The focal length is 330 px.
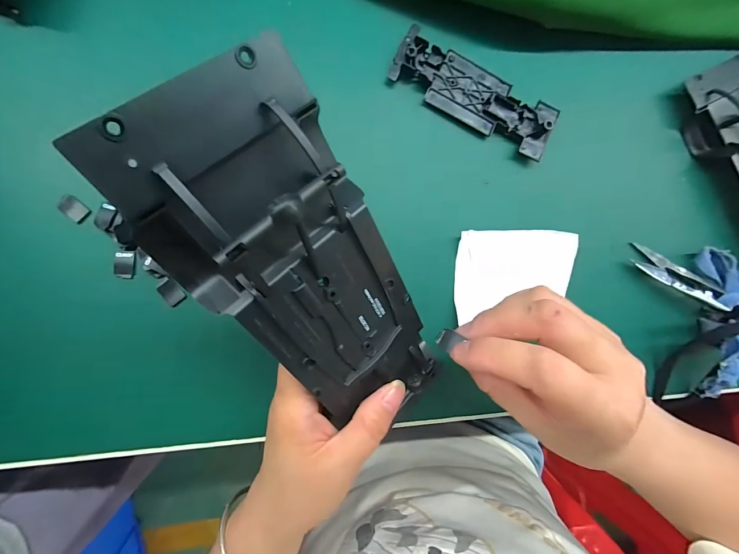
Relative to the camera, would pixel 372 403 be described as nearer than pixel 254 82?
No

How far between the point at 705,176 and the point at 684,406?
769 millimetres

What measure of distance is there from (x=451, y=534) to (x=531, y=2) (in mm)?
357

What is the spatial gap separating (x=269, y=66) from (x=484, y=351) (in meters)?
0.133

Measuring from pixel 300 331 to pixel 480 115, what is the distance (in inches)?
7.74

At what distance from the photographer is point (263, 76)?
0.106 metres

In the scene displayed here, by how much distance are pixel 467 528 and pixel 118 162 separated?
0.276 m

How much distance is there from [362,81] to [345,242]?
16.0 cm

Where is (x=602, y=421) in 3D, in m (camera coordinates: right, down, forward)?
(0.088, 0.055, 0.125)

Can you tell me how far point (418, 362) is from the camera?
0.188 m

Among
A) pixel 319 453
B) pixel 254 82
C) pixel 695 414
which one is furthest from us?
pixel 695 414

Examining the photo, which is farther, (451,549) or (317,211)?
(451,549)

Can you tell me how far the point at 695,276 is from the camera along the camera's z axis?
9.85 inches

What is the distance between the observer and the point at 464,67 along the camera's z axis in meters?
0.231

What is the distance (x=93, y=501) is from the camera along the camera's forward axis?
39.7 centimetres

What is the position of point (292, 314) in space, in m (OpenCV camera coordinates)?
(-0.030, 0.015, 0.130)

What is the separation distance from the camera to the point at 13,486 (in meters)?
0.344

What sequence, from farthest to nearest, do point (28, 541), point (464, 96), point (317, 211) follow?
point (28, 541) → point (464, 96) → point (317, 211)

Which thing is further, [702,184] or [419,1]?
[702,184]

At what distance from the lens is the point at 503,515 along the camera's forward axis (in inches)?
9.40

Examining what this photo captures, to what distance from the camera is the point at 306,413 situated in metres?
0.156

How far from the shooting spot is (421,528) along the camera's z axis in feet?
0.748

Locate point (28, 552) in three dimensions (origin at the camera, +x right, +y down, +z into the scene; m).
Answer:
(-0.325, 0.263, 0.316)
